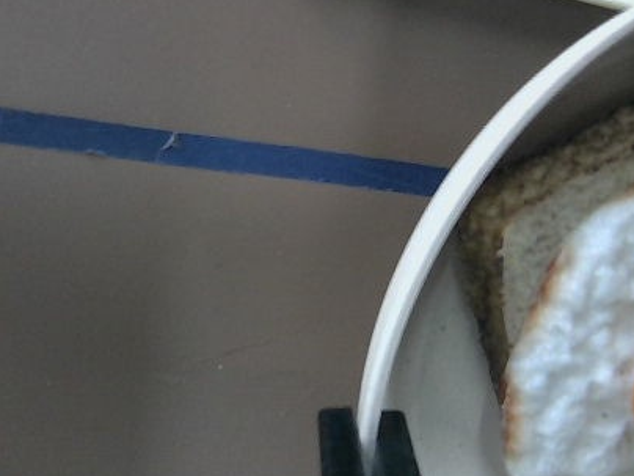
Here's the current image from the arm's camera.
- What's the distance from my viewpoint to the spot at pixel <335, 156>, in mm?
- In this image, the depth of the spot at pixel <335, 156> is roughly 221 millimeters.
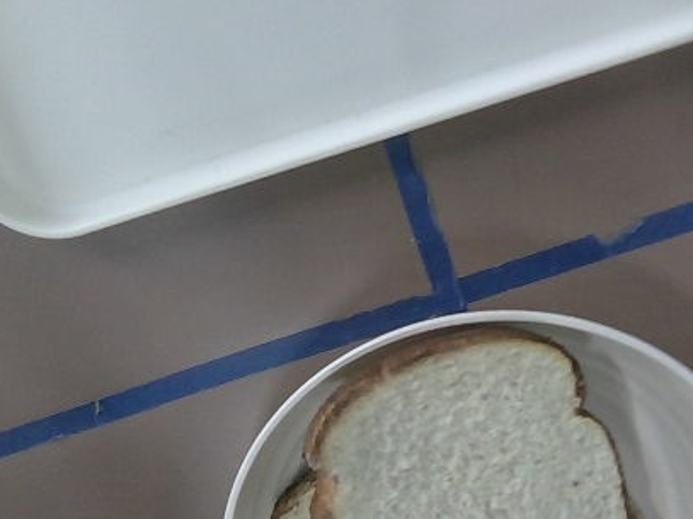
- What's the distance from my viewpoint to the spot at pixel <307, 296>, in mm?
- In this image, the depth of the spot at pixel <307, 296> is roughly 288 millimeters.
